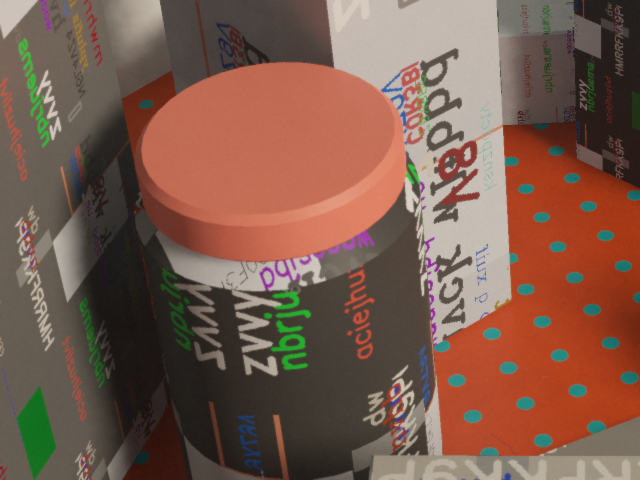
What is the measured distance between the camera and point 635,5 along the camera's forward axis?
614 millimetres

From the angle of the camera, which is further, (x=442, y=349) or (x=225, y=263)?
(x=442, y=349)

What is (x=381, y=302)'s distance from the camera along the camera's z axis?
49.7 centimetres

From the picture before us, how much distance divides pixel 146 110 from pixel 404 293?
24.4 cm

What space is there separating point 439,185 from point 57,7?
135 millimetres

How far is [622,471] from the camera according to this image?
47.4cm

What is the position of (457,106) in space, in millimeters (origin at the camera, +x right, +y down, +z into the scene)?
(39, -38, 562)

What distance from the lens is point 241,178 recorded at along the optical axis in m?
0.48

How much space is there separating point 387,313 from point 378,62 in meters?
0.07

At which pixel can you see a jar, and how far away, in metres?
[288,275], 0.482 metres

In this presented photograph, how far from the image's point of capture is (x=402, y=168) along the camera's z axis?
495mm

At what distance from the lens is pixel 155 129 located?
1.654ft

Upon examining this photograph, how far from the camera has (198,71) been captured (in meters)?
0.60

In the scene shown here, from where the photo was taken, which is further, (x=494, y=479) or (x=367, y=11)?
(x=367, y=11)

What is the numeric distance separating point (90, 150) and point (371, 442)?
4.25 inches

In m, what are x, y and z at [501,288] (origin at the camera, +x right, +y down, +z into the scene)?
(0.057, 0.015, 0.615)

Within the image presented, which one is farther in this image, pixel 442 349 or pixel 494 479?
pixel 442 349

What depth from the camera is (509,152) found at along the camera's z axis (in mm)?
682
